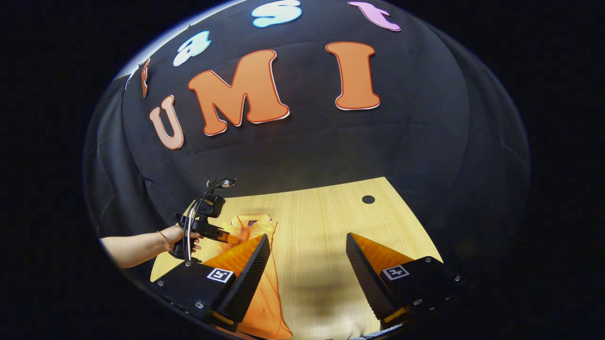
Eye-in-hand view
Distance between the spot at pixel 313,278 and the spot at pixel 242,201 please
Report lengths in cm. Roughly is fine.
=> 54 centimetres
Compute the depth of the black cloth wall at 331,151 in camera coordinates. Report lengths in cm. Roughly is fine. If it isn't there, say "unknown".
=> 56 centimetres
How much distance separates the camera from the spot at pixel 221,94? Report lengths in cm. Roughly is fine.
=> 40 centimetres
